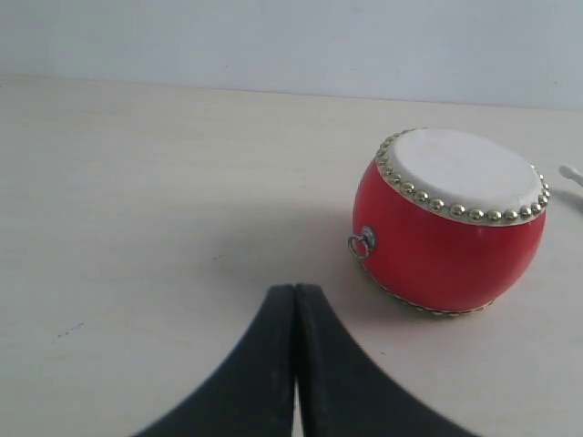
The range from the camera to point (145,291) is 34 centimetres.
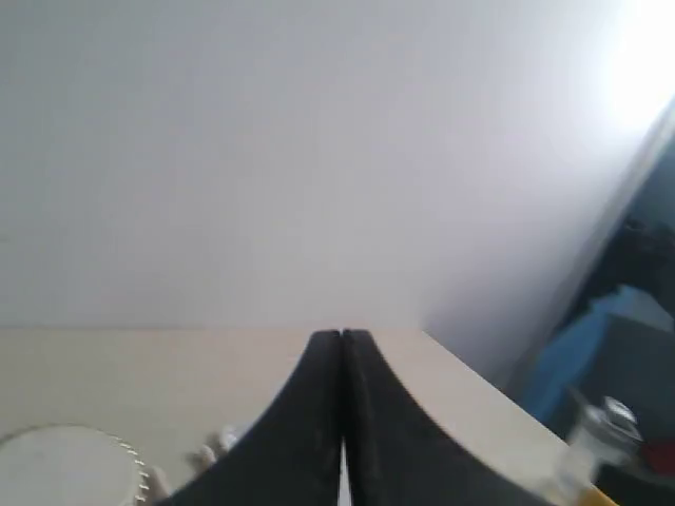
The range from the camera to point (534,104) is 103 centimetres.
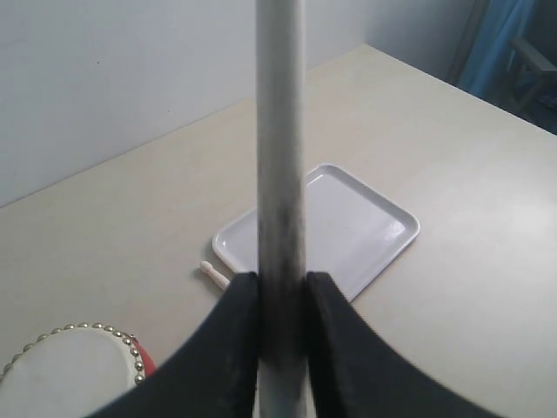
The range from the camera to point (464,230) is 63 centimetres.
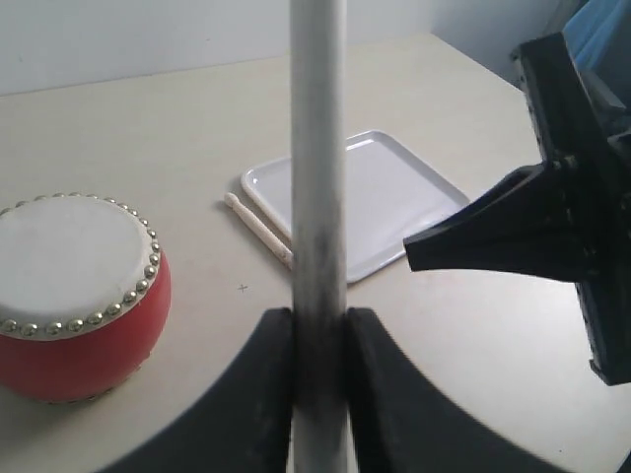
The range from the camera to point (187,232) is 50 centimetres.
